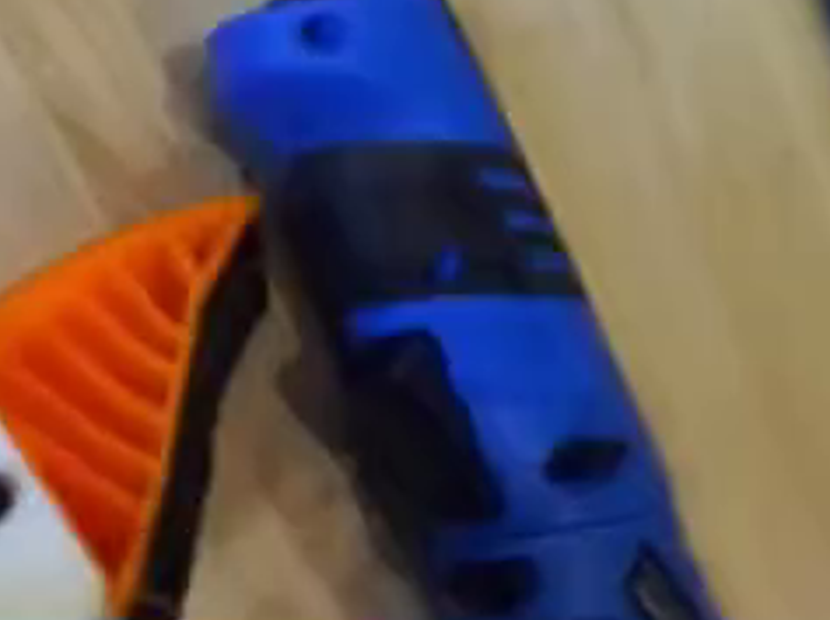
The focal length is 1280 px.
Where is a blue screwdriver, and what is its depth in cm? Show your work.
Location: (422, 324)
Edge pixels: (356, 483), (615, 367)
Size in the image = √((615 - 356)² + (483 - 367)²) = 284 px
Physical size ≈ 4.8 cm
Distance = focal length × physical size / size in the image = 1280 × 4.8 / 284 = 21.6 cm
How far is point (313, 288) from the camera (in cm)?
20.1
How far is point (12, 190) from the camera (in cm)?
18.4
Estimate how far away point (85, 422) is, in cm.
16.7
